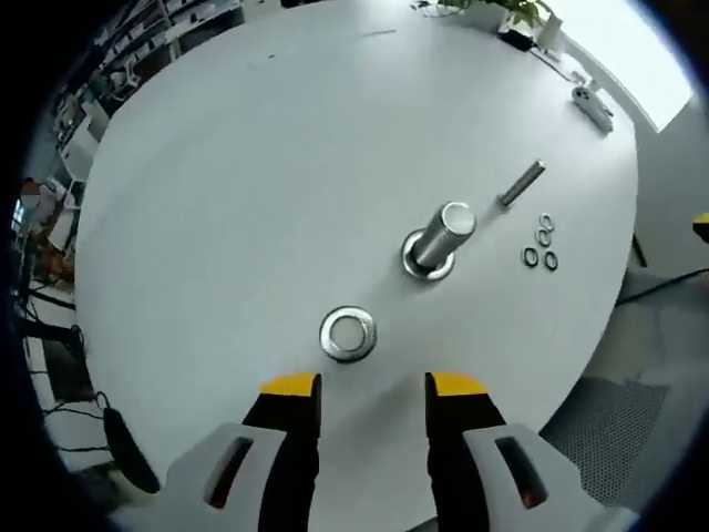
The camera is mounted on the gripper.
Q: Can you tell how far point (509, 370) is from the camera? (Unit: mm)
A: ~143 mm.
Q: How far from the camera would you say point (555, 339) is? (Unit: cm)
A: ~14.9 cm.
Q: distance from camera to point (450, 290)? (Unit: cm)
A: ~15.7 cm.
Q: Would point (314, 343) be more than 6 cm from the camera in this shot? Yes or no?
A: Yes.
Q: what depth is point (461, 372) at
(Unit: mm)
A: ~143 mm.
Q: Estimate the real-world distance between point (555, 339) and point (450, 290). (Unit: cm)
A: ~11.4 cm.
